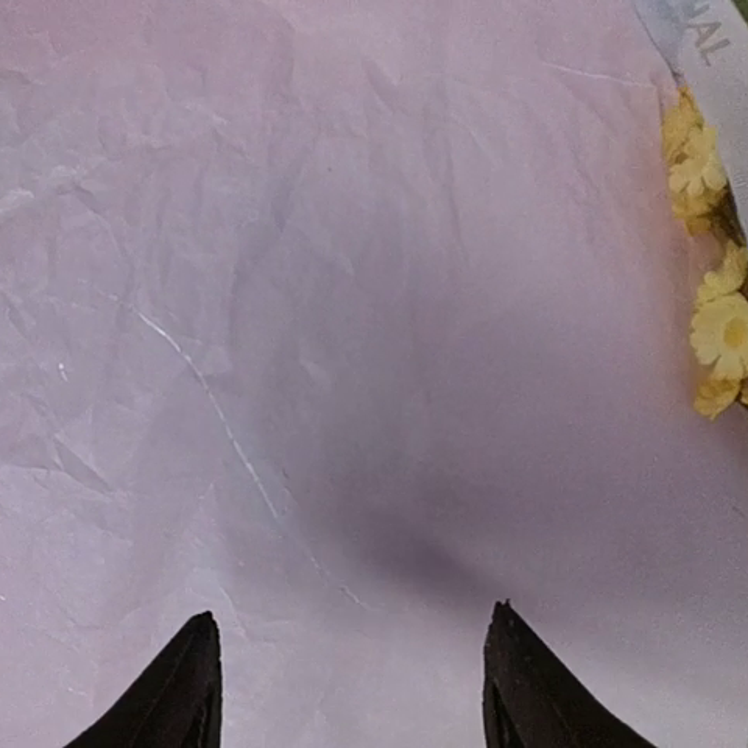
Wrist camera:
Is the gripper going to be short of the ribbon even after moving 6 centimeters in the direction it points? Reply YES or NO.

YES

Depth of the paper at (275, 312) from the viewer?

14.4 centimeters

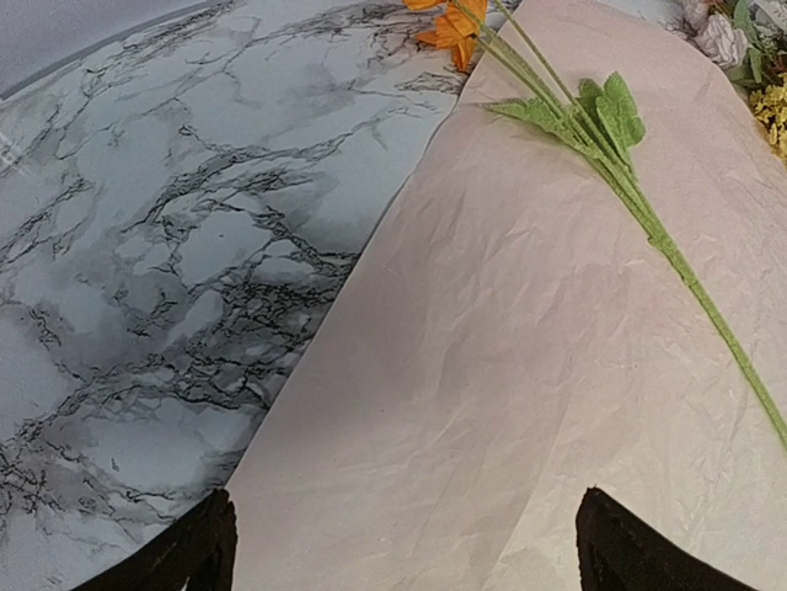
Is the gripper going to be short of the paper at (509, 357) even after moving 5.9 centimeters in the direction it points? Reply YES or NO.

YES

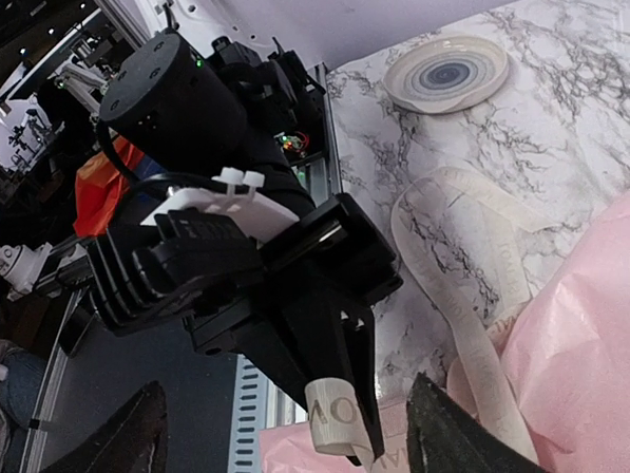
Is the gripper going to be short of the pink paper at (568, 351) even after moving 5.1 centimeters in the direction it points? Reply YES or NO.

NO

